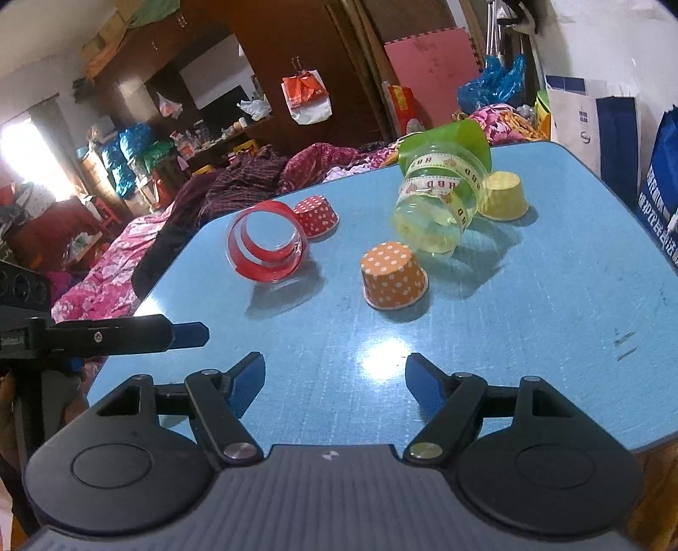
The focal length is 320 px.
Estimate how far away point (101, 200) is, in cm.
258.4
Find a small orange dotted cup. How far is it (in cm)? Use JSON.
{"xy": [394, 280], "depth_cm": 20.8}
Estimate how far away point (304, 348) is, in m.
0.222
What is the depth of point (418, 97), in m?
2.182
